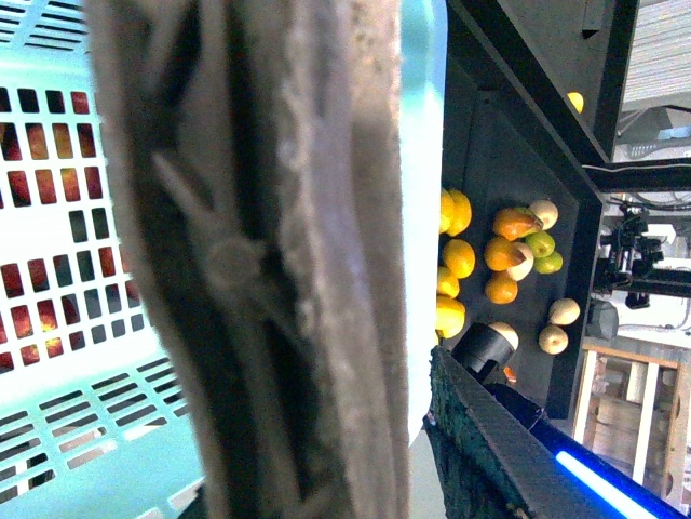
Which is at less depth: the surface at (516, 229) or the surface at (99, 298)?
surface at (99, 298)
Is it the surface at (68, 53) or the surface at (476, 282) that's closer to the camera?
surface at (68, 53)
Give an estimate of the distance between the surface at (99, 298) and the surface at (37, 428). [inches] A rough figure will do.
3
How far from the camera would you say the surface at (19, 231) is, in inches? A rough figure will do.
10
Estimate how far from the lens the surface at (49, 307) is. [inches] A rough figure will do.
11
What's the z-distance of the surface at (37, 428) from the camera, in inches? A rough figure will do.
10
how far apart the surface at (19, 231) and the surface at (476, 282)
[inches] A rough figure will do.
34
